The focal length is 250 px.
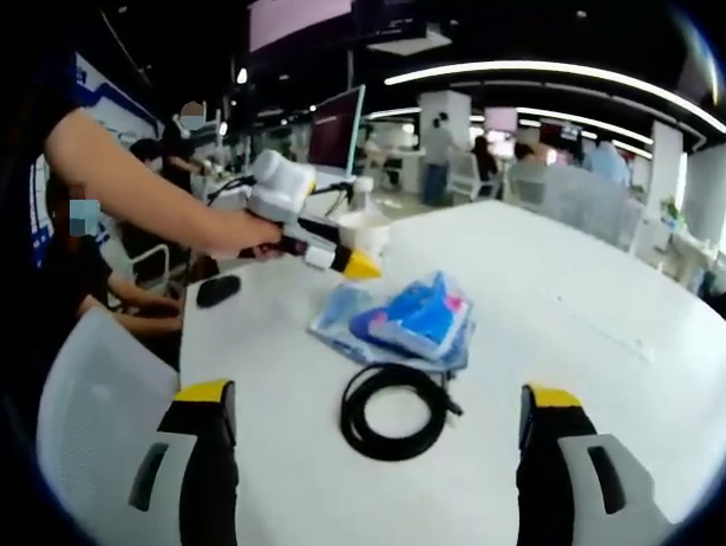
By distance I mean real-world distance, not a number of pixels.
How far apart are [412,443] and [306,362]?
0.538 feet

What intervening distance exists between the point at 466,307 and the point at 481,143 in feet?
9.399

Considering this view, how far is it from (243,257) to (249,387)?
168 mm

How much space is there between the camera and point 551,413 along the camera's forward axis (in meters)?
0.059

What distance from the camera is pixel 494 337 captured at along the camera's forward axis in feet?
1.000

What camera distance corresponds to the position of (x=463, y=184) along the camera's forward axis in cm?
272.4

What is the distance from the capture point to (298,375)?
275 millimetres

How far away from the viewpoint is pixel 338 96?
588 millimetres

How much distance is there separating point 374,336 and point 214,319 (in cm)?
27.8

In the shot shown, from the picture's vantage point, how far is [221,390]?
3.35 inches

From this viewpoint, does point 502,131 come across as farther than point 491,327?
Yes

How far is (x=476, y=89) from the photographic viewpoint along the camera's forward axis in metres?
3.918

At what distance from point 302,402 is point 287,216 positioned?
0.675ft

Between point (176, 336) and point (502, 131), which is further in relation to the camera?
point (502, 131)

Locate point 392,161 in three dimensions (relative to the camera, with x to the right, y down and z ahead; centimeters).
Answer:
(51.9, -201.8, 418.1)

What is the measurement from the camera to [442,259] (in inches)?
20.19

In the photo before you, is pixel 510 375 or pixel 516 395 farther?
pixel 510 375

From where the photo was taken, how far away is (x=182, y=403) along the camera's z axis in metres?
0.070

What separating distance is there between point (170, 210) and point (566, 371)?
0.511 m

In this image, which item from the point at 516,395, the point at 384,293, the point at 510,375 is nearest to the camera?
the point at 516,395

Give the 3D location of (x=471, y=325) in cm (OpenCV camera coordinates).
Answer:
(14.5, 7.0, 30.7)

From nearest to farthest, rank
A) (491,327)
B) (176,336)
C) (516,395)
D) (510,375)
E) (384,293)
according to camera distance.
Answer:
1. (516,395)
2. (510,375)
3. (491,327)
4. (384,293)
5. (176,336)

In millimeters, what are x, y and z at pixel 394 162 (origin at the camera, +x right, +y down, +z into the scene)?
(559, -1988, 4166)
